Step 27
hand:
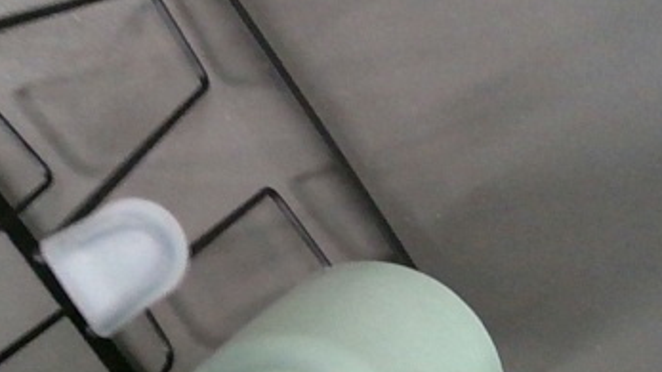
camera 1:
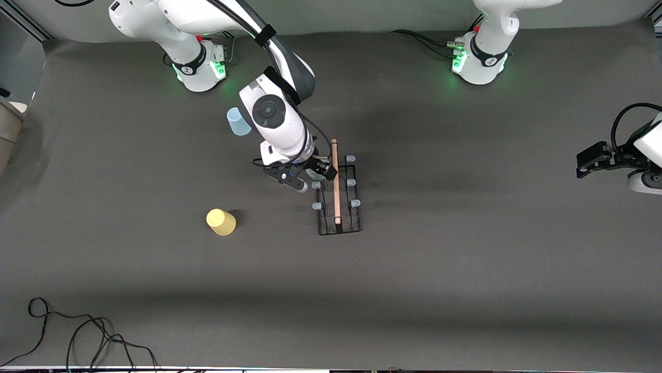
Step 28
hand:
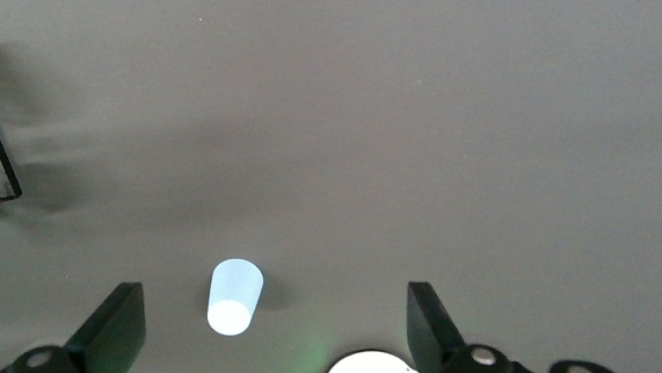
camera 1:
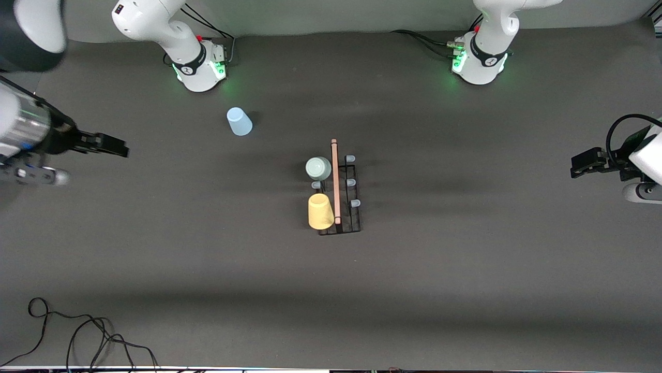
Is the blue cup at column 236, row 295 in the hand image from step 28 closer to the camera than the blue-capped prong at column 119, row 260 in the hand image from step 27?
No
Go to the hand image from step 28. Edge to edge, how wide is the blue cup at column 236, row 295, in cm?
About 6.8 cm
